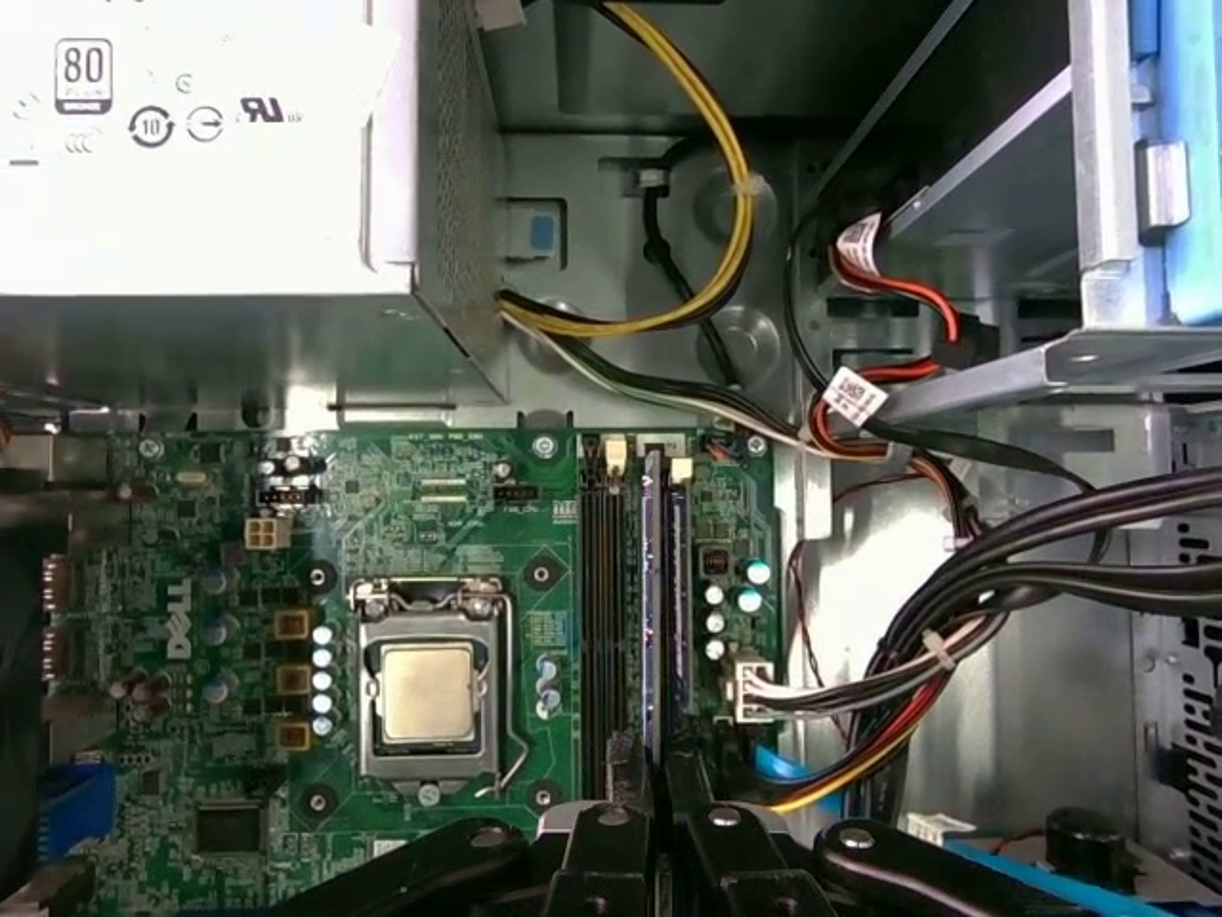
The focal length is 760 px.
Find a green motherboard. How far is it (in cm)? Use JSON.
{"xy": [226, 612], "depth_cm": 25.3}
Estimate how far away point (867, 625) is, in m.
0.277
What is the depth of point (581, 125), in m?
0.270
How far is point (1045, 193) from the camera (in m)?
0.175
